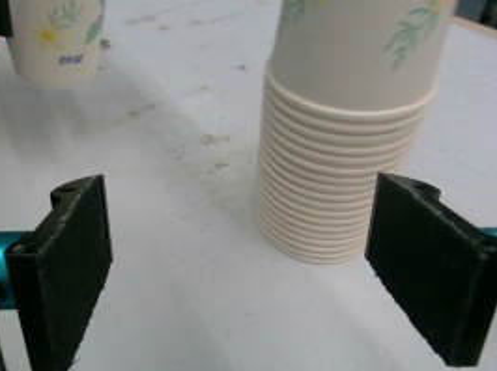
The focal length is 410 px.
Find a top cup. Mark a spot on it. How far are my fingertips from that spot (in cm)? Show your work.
Where the fingertips would meet: pixel (239, 246), depth ≈ 11.2 cm
Top cup: pixel (357, 47), depth ≈ 14.0 cm
Ahead = object depth − fingertip depth = 14.0 − 11.2 = 2.8 cm
Right of the fingertips ≈ 4.3 cm
Down from the fingertips ≈ -6.8 cm
Distance = √(ahead² + right² + down²) = √(2.8² + 4.3² + (-6.8)²) = 8.5 cm
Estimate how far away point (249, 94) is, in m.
0.34
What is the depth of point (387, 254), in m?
0.10
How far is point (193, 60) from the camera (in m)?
0.39
